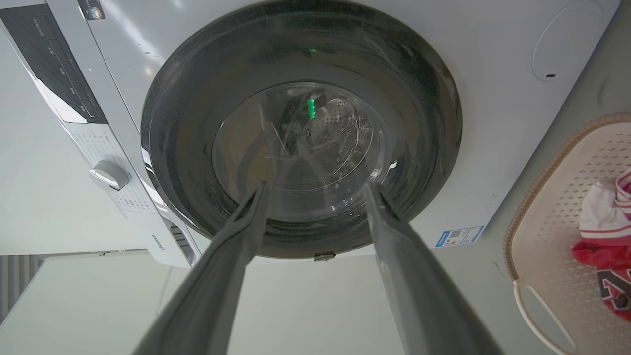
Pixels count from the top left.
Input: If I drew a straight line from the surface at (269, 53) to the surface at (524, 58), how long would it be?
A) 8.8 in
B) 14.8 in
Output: B)
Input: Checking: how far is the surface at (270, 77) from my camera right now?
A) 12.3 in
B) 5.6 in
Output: A)
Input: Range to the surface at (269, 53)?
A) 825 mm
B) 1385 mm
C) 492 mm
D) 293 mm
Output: D)
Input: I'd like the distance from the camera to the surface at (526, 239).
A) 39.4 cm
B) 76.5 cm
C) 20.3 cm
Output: A)
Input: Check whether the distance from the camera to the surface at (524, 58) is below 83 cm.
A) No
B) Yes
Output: B)
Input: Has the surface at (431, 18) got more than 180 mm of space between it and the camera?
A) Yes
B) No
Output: A)
